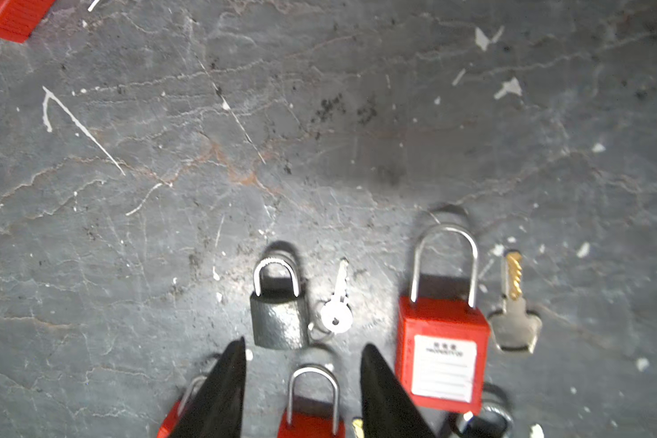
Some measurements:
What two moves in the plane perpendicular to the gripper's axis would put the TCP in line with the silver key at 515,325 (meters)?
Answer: 0.110 right, 0.041 down
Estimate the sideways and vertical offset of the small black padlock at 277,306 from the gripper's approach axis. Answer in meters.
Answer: 0.012 left, 0.042 down
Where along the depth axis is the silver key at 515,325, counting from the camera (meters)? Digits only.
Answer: 0.153
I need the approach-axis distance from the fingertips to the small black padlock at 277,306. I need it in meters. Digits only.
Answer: 0.057
